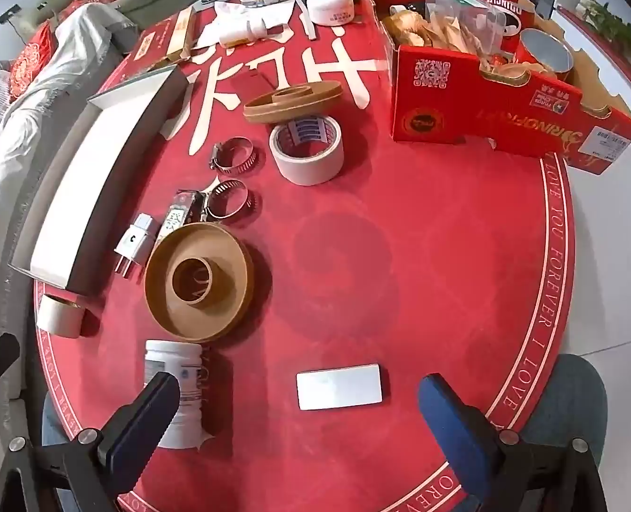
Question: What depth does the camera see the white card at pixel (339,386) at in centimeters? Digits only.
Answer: 15.6

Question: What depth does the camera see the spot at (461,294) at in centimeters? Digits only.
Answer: 17.2

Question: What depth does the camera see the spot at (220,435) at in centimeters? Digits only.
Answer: 16.1

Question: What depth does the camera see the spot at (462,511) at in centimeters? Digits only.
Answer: 11.9

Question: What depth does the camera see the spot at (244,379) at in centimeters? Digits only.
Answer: 17.3

